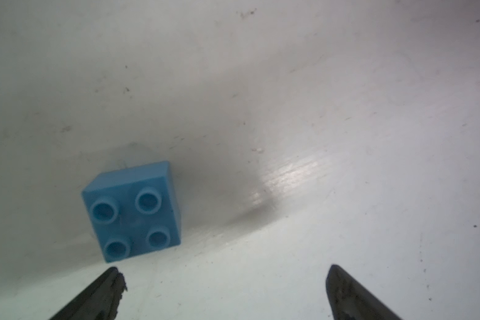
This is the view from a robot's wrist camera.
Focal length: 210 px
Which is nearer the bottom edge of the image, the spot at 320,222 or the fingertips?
the fingertips

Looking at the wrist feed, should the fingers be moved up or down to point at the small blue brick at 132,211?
up

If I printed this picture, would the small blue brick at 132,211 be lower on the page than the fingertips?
no

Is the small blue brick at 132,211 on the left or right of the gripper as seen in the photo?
left

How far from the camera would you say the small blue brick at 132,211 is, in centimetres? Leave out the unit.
8.1

